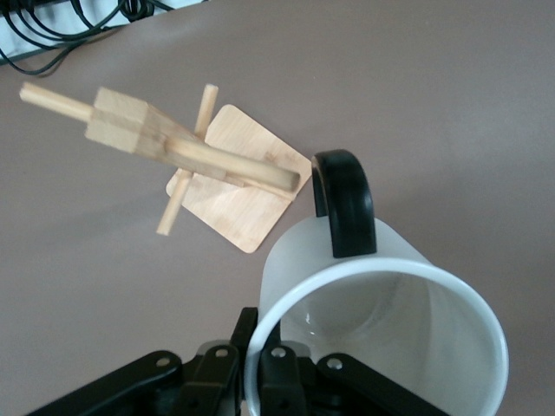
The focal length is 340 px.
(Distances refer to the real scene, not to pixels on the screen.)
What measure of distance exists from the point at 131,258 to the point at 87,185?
131 millimetres

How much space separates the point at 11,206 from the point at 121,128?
49.6cm

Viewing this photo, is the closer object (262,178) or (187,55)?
(262,178)

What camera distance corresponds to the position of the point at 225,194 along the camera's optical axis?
19.15 inches

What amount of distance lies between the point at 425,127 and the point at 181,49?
0.376 meters

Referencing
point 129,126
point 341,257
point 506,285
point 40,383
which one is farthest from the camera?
point 40,383

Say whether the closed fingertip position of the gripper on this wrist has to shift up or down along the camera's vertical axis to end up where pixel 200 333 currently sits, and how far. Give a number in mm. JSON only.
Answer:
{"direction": "down", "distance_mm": 121}

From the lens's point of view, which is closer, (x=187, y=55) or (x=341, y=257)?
(x=341, y=257)

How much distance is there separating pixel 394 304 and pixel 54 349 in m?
0.549

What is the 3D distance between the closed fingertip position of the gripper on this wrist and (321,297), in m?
0.051

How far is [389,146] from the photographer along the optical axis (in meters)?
0.486

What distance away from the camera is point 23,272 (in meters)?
0.515

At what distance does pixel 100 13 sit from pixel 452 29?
0.520 m

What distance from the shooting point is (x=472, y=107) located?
479mm

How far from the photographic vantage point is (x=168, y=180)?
19.74 inches

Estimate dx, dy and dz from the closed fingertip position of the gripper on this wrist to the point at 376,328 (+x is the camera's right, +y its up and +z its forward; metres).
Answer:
(0.068, -0.007, 0.035)

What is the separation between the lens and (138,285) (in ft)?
1.664

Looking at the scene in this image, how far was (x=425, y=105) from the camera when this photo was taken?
0.482 meters

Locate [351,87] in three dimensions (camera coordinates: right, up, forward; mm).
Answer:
(104, 181, 487)

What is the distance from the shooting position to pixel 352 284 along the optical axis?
19.5 cm

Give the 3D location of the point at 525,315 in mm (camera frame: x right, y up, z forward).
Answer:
(353, -150, 480)

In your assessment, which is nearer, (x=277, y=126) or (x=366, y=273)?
(x=366, y=273)

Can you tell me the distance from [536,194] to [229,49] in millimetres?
491

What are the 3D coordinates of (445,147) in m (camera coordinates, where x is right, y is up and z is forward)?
(0.238, 0.092, 0.482)

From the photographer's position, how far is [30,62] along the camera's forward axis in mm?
505

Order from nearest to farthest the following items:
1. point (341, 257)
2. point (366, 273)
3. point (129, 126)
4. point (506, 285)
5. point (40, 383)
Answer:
point (341, 257)
point (129, 126)
point (366, 273)
point (506, 285)
point (40, 383)

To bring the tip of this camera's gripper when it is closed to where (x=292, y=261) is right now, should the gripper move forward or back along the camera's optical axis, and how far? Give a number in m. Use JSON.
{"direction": "back", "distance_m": 0.023}
